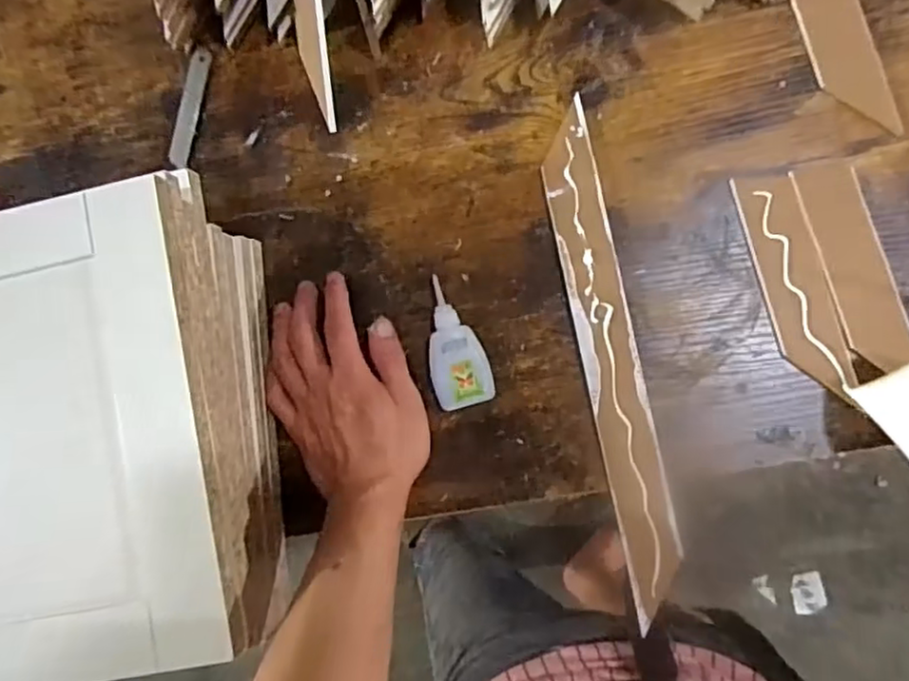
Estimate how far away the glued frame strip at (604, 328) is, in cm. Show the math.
Edge pixels: (559, 126), (662, 599)
Physical span: about 33.9 cm
Apparent span = sqrt((662 - 559)^2 + (599 - 126)^2) = 484 px
Focal length: about 660 px
Distance from the camera = focal length * physical span / apparent span = 660 * 33.9 / 484 = 46.2 cm
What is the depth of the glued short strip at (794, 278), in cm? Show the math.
Edge pixels: (772, 176), (851, 405)
Physical span: about 16.4 cm
Apparent span = sqrt((851 - 772)^2 + (405 - 176)^2) = 242 px
Distance from the camera = focal length * physical span / apparent span = 660 * 16.4 / 242 = 44.7 cm
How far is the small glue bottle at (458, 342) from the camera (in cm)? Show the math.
Edge pixels: (431, 274), (470, 406)
Physical span: about 9.9 cm
Apparent span = sqrt((470 - 431)^2 + (406 - 274)^2) = 138 px
Distance from the camera = focal length * physical span / apparent span = 660 * 9.9 / 138 = 47.3 cm
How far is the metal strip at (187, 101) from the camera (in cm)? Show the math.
Edge pixels: (204, 48), (176, 168)
Physical span: about 9.8 cm
Apparent span = sqrt((204 - 176)^2 + (168 - 48)^2) = 123 px
Distance from the camera = focal length * physical span / apparent span = 660 * 9.8 / 123 = 52.6 cm
